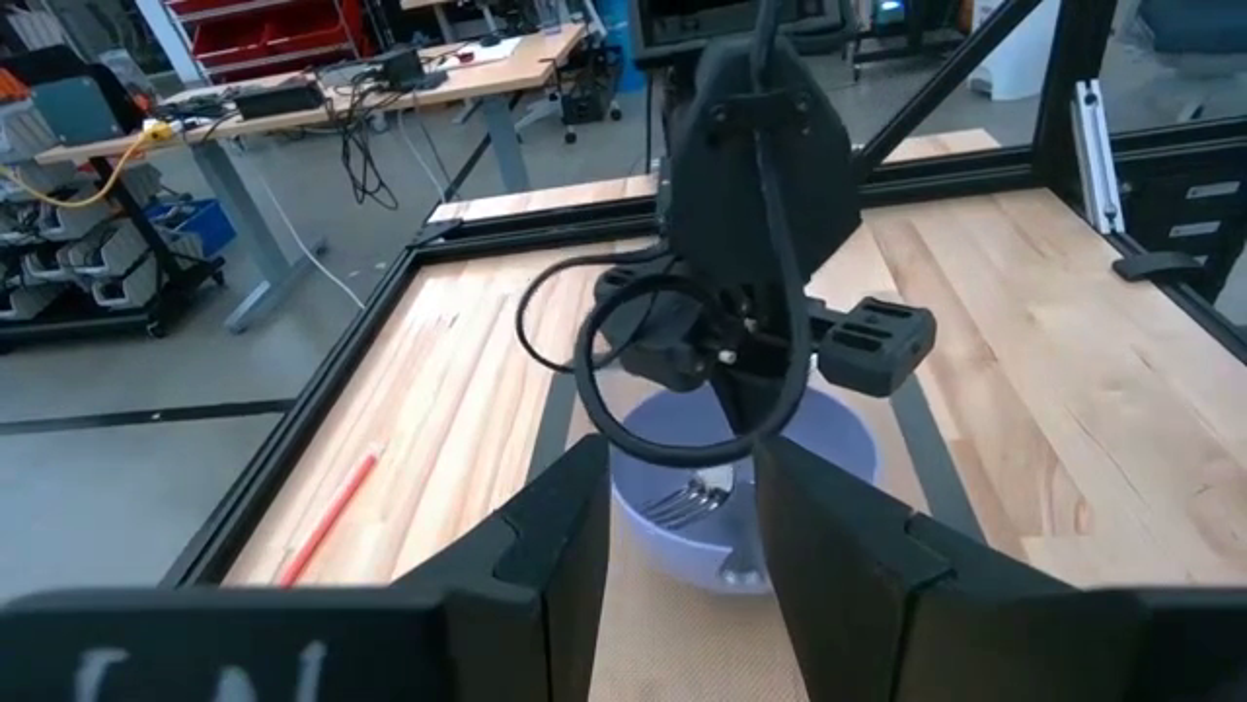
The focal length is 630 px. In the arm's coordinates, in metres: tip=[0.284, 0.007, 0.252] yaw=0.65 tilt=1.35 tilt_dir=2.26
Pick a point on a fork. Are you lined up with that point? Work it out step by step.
Fork: at (686, 506)
Spot straight below the gripper: below the picture
Gap right in the picture ≈ -0.012 m
Gap up in the picture ≈ 0.191 m
Picture right, in the arm's axes = (cos(yaw), sin(yaw)) = (cos(0.65), sin(0.65)) = (0.796, 0.605)
Picture up, in the arm's axes = (-sin(yaw), cos(yaw)) = (-0.605, 0.796)
Move = gap right · picture right + gap up · picture up = -0.012 · (0.796, 0.605) + 0.191 · (-0.605, 0.796) = (-0.125, 0.145) m
Target = tip + move = (0.284, 0.007) + (-0.125, 0.145) = (0.159, 0.152) m
Distance to move = √((-0.125)² + 0.145²) = 0.191 m
Lined up (within 0.02 m)? 0.191 ≥ 0.02, so no
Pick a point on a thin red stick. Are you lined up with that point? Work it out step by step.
Thin red stick: at (334, 517)
Spot straight below the gripper: below the picture
Gap right in the picture ≈ -0.280 m
Gap up in the picture ≈ 0.251 m
Picture right, in the arm's axes = (cos(yaw), sin(yaw)) = (cos(0.65), sin(0.65)) = (0.796, 0.605)
Picture up, in the arm's axes = (-sin(yaw), cos(yaw)) = (-0.605, 0.796)
Move = gap right · picture right + gap up · picture up = -0.280 · (0.796, 0.605) + 0.251 · (-0.605, 0.796) = (-0.375, 0.030) m
Target = tip + move = (0.284, 0.007) + (-0.375, 0.030) = (-0.091, 0.037) m
Distance to move = √((-0.375)² + 0.030²) = 0.376 m
Lined up (within 0.02 m)? 0.376 ≥ 0.02, so no
